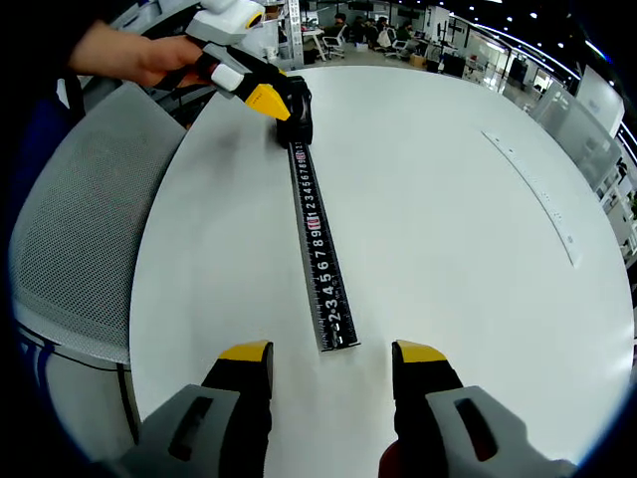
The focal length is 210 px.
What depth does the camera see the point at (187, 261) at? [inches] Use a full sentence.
The distance between the lens and the point at (187, 261) is 7.1 in.
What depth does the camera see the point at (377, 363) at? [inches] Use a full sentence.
The distance between the lens and the point at (377, 363) is 5.3 in.
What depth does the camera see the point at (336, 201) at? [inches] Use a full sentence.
The distance between the lens and the point at (336, 201) is 8.1 in.
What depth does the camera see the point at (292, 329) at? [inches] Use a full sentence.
The distance between the lens and the point at (292, 329) is 5.9 in.
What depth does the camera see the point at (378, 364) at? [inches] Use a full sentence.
The distance between the lens and the point at (378, 364) is 5.3 in.
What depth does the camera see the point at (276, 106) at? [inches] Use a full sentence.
The distance between the lens and the point at (276, 106) is 6.2 in.
